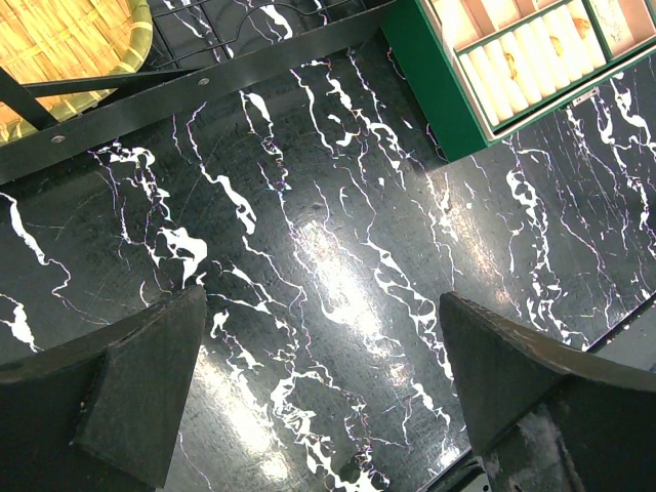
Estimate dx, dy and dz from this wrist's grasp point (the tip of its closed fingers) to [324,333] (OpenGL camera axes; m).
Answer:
(-0.002, -0.052, -0.190)

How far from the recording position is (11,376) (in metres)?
0.064

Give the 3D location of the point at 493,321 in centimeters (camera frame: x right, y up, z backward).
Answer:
(4.5, -2.0, -10.9)

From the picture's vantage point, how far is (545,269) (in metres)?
0.399

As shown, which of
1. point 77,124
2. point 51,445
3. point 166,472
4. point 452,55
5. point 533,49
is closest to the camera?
point 51,445

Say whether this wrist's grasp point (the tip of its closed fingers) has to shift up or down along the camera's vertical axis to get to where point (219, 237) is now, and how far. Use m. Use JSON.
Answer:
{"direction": "up", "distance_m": 0.029}

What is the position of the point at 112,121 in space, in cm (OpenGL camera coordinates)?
(-13.9, 8.2, -25.3)

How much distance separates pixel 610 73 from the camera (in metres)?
0.343

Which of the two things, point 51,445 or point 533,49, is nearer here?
point 51,445

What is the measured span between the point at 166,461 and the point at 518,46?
37.5 cm

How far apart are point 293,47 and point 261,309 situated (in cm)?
19.8

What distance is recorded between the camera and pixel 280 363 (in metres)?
0.329

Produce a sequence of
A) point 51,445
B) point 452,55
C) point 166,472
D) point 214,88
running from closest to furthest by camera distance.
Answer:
point 51,445 < point 166,472 < point 214,88 < point 452,55

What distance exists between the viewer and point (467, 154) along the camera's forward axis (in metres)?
0.344

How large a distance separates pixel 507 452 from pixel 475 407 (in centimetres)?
2.1

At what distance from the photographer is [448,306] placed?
0.142 meters

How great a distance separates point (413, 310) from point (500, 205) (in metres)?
0.135

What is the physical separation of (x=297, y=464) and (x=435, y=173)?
11.07 inches

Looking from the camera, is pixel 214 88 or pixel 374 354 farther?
pixel 374 354

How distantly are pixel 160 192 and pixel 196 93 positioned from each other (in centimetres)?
8.1

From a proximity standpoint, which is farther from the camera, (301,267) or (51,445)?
(301,267)

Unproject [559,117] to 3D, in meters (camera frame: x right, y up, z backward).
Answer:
(0.236, 0.136, -0.408)

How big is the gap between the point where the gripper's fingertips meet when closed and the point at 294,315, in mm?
189

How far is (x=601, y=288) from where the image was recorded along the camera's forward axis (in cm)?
41.7

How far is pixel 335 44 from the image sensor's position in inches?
12.13

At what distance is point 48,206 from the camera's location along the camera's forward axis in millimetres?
288

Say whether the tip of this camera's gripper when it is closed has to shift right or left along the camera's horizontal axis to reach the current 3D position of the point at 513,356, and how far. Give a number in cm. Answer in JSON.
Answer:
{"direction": "right", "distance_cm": 4.5}
